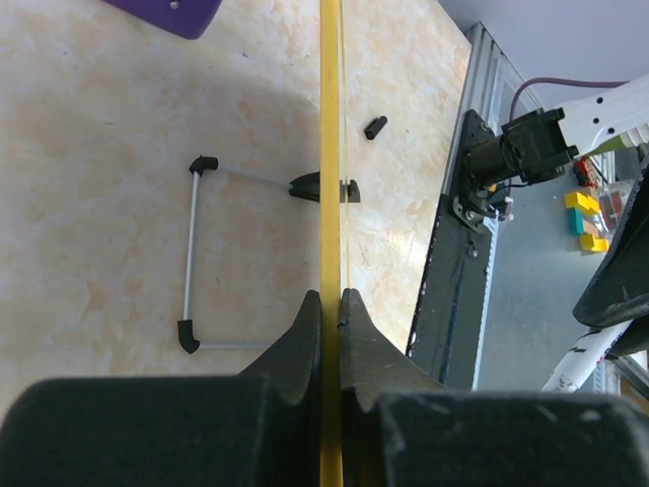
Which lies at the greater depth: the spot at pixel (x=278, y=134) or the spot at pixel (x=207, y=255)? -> That would be the spot at pixel (x=278, y=134).
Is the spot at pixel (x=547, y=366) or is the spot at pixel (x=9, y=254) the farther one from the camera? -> Probably the spot at pixel (x=547, y=366).
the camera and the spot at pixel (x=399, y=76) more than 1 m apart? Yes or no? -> no
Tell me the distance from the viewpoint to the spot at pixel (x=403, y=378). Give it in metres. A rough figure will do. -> The depth is 0.08 m.
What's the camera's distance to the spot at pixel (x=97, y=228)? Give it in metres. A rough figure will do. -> 0.31 m from the camera.
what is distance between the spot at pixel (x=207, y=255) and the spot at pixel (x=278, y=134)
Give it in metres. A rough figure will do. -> Straight line: 0.15 m.
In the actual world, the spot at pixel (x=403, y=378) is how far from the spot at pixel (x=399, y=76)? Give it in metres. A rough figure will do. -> Estimated: 0.57 m.
